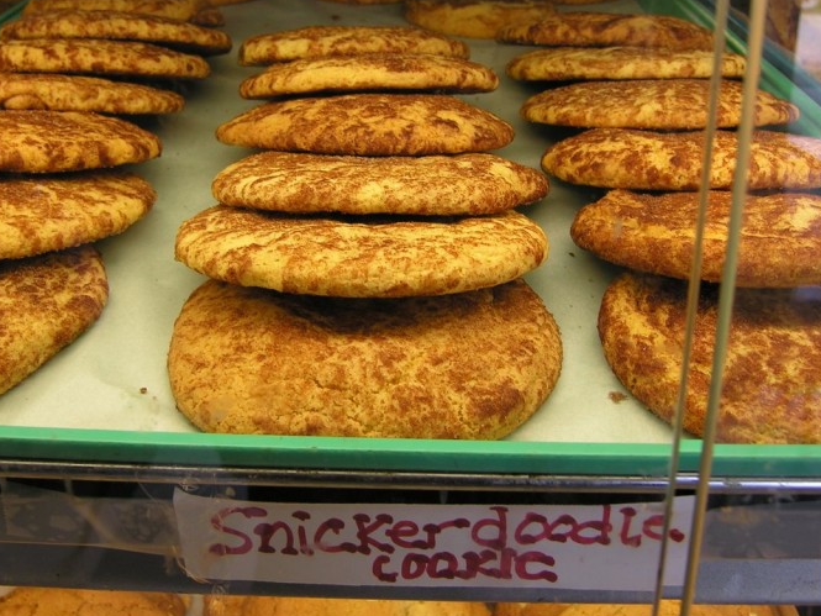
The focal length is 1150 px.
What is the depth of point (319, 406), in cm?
32.2
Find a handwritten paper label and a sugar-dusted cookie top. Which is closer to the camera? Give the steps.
Handwritten paper label: pixel (431, 543), depth ~ 27.9 cm
Sugar-dusted cookie top: pixel (354, 372), depth ~ 33.0 cm
Comparison: 27.9 < 33.0
Answer: handwritten paper label
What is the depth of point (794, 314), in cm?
31.1
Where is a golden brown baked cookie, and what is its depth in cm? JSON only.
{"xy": [800, 366], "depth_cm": 31.2}
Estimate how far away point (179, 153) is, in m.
0.47
